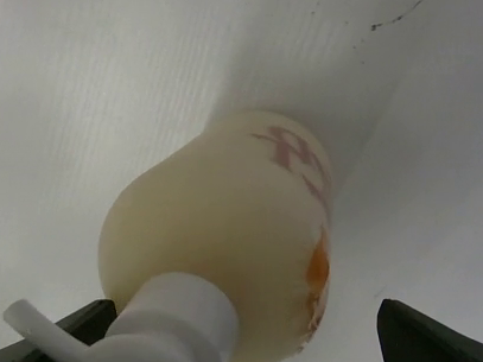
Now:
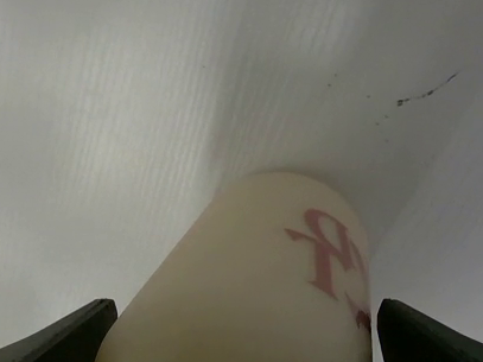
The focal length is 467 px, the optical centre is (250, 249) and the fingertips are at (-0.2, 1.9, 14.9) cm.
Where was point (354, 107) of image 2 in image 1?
[333, 33]
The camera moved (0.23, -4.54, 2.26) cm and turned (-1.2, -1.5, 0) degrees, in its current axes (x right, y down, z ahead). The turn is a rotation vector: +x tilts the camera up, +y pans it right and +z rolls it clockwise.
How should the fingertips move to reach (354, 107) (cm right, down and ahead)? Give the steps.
Match in image 1: (333, 33)
Lens distortion: small
Corrected for the turn = (333, 33) rotated by (1.2, 1.5, 0) degrees = (347, 20)
Shift in y = 20 - 107 = -87 px
Pixels from centre = 20 - 249 = -229 px
Depth = (focal length * move down - pixels from centre * move ahead) / shift = (467 * (-4.54) - (-229) * 2.26) / (-87) = (-2120.18 - (-517.54)) / (-87) = -1602.64 / (-87) = 18.4 cm
Right of the camera = (x - centre x) * depth / focal length = (354 - 250) * 18.4 / 467 = 4.1 cm
Down from the camera = (y - centre y) * depth / focal length = (107 - 249) * 18.4 / 467 = -5.6 cm
Offset = (right, down, depth) - fingertips = (4.1, -5.6, 18.4) - (-0.2, 1.9, 14.9) = (4.3, -7.5, 3.5) cm
Between the fingers? no
